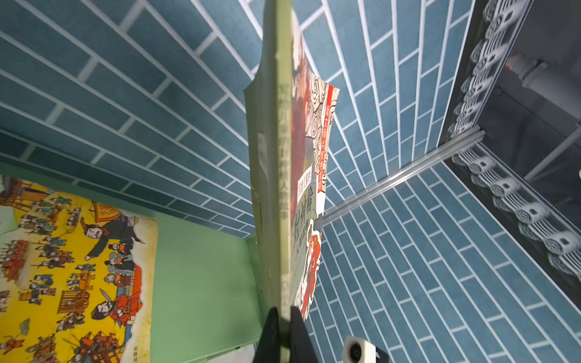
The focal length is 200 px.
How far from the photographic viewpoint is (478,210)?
582 millimetres

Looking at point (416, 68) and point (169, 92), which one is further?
point (416, 68)

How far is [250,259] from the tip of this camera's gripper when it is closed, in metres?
0.393

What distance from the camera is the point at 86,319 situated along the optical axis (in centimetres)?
19.0

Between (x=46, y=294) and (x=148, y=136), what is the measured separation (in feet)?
0.745

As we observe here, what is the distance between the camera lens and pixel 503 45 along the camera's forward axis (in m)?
0.397

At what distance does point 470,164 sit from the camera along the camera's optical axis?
62.4 centimetres

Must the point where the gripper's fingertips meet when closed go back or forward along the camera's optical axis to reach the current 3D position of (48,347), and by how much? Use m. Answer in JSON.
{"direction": "forward", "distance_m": 0.070}

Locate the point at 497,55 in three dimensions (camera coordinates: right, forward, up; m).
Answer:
(0.432, 0.411, 0.271)

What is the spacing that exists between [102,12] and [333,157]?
45.2cm

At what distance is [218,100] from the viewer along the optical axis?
1.032ft

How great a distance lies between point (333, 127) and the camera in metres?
0.436

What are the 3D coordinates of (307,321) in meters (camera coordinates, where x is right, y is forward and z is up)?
(0.089, 0.728, -0.412)

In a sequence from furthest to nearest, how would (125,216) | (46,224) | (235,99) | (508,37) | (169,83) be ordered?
(508,37) → (235,99) → (169,83) → (125,216) → (46,224)

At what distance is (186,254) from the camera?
0.329 meters

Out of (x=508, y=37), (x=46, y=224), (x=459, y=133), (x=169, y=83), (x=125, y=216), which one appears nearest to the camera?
(x=46, y=224)

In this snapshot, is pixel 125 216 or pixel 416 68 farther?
pixel 416 68

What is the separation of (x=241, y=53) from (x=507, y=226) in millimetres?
754

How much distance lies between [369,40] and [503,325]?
2.229 feet

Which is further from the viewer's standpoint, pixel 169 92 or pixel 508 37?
pixel 508 37

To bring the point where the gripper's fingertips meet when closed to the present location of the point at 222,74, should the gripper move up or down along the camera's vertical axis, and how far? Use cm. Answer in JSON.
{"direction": "up", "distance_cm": 21.4}

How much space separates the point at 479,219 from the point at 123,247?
0.819 m

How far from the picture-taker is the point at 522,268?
50.5 cm

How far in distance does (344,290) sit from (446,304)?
27.7 centimetres

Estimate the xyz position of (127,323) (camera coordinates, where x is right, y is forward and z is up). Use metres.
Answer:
(-0.165, 0.215, -0.123)

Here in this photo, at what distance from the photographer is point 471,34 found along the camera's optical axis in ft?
1.158

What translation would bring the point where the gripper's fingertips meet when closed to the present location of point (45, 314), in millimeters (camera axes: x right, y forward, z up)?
(-201, 77, -41)
